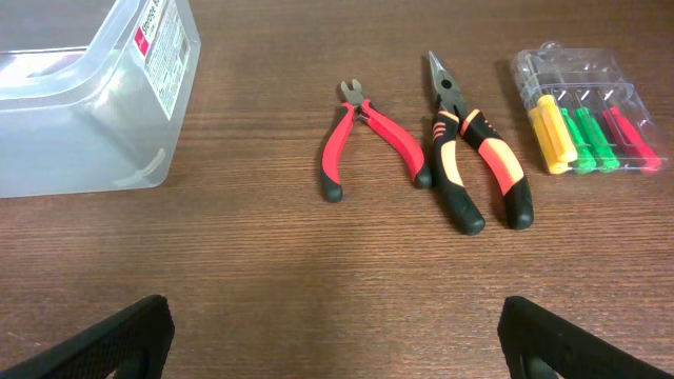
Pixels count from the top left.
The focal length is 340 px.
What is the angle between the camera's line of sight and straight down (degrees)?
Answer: 32 degrees
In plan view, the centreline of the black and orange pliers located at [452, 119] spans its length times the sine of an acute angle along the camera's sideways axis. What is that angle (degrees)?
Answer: 6 degrees
